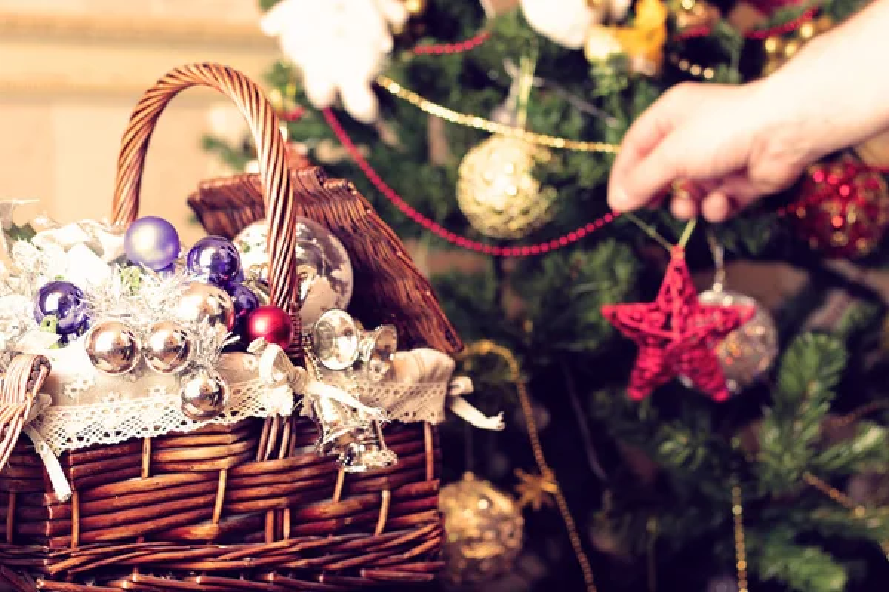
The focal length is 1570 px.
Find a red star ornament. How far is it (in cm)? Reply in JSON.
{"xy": [676, 335], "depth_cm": 119.3}
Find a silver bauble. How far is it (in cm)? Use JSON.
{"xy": [310, 265], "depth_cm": 105.0}
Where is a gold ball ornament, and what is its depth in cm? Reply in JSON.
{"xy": [479, 532], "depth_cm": 129.3}
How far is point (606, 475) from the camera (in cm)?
143.0
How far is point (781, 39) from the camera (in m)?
1.321
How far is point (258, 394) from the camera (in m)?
0.945
